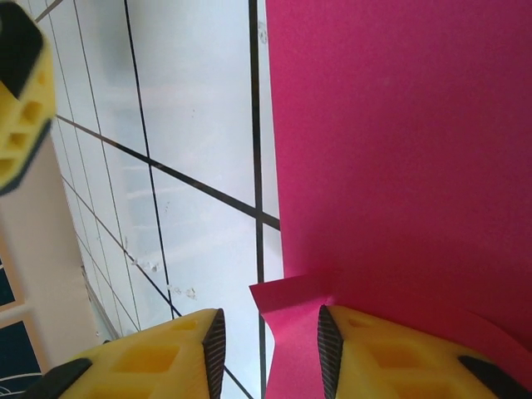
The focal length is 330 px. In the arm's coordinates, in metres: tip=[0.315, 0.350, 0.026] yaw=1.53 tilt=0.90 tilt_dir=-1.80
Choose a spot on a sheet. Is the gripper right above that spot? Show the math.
Sheet: pixel (399, 141)
Where the gripper would land: (288, 315)
Offset right in the picture: about 0.024 m
Offset up in the picture: about 0.052 m
Picture right, in the arm's axes = (cos(yaw), sin(yaw)) = (cos(1.53), sin(1.53)) = (0.041, 0.999)
Picture up, in the arm's axes = (-sin(yaw), cos(yaw)) = (-0.999, 0.041)
Move = offset right * picture right + offset up * picture up = 0.024 * (0.041, 0.999) + 0.052 * (-0.999, 0.041) = (-0.051, 0.026) m
New position = tip + move = (0.315, 0.350) + (-0.051, 0.026) = (0.264, 0.376) m
Length of the move = sqrt((-0.051)^2 + 0.026^2) = 0.057 m
Lined up (within 0.02 m)? 0.057 >= 0.02, so no
